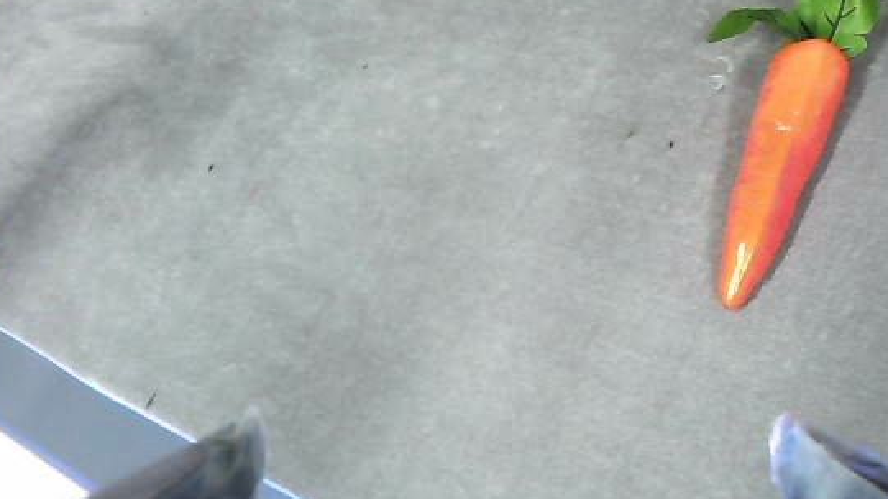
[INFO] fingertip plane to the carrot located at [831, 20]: 29.1 centimetres
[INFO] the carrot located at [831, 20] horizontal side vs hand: right
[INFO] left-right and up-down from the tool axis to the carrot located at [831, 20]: right 15.8 centimetres and up 6.5 centimetres
